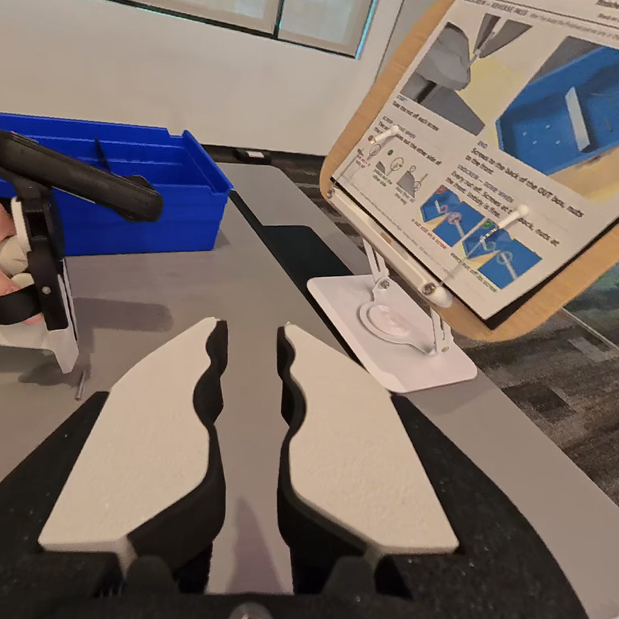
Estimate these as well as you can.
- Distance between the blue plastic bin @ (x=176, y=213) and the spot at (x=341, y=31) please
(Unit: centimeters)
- Roughly 330.8 cm.
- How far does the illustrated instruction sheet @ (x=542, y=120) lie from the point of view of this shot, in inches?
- Estimated at 14.7 in.
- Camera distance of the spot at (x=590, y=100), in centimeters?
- Roughly 35.4 cm.
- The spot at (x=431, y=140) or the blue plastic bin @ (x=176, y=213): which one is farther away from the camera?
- The blue plastic bin @ (x=176, y=213) is deeper.
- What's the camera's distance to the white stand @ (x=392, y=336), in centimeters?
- Roughly 53.9 cm from the viewpoint.
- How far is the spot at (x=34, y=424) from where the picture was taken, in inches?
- About 11.4 in.
